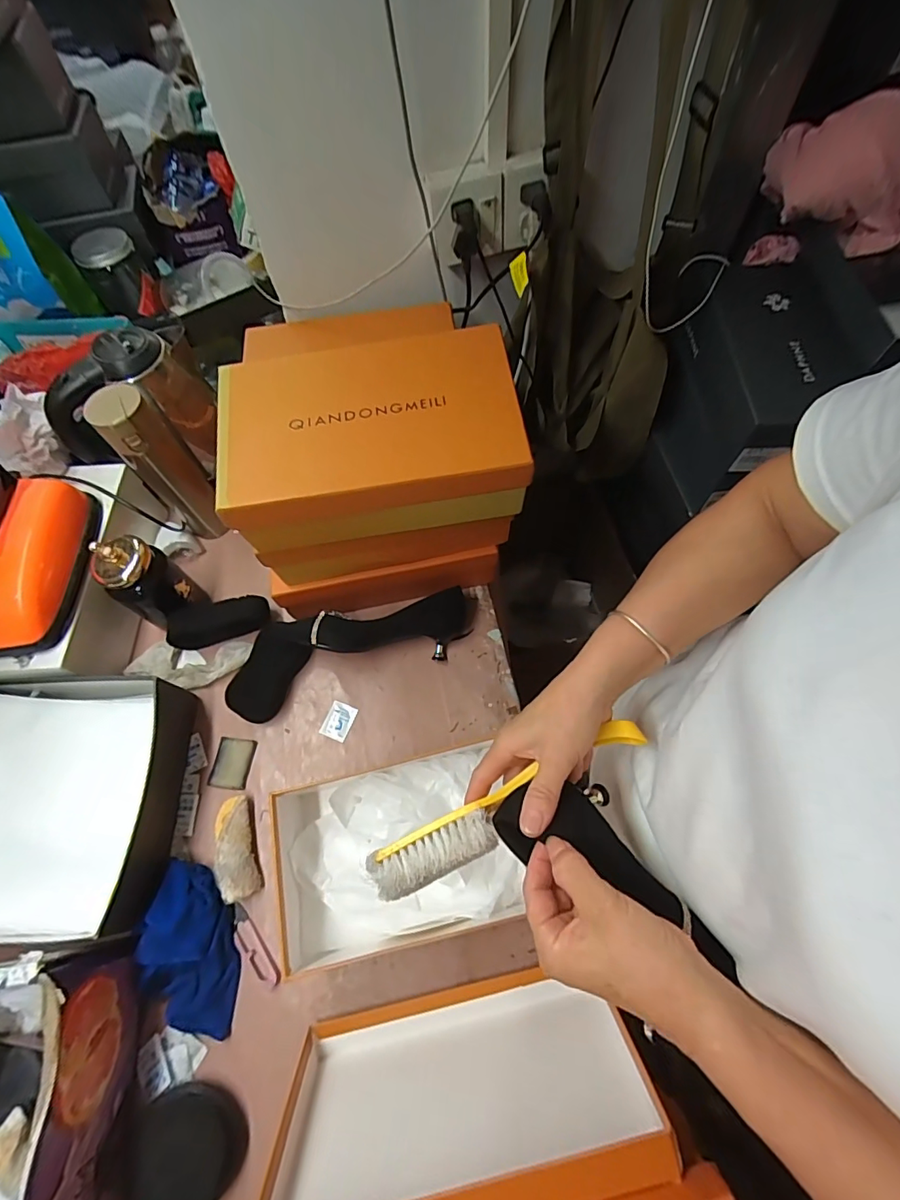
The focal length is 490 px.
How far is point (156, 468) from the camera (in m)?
0.633
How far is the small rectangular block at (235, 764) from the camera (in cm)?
61.0
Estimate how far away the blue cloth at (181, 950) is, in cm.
50.7
